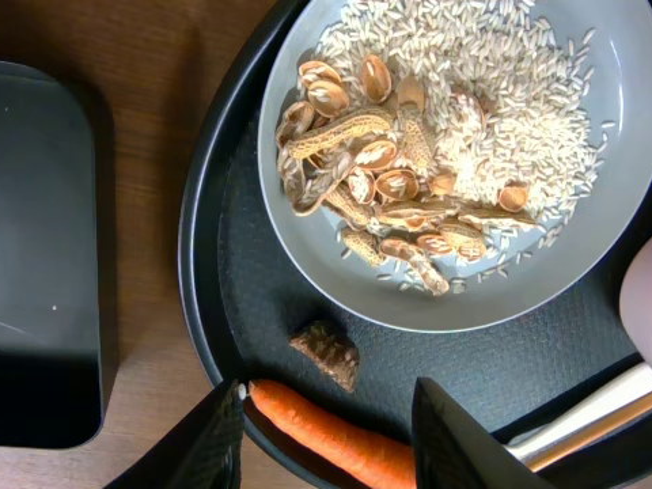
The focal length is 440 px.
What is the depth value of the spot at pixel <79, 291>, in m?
0.234

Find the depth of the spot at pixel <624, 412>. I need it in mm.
277

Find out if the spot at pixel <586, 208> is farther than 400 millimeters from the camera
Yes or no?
no

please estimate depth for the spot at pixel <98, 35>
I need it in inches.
7.5

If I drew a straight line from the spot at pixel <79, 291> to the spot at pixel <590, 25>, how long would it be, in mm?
280

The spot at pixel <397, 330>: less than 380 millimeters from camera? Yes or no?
yes

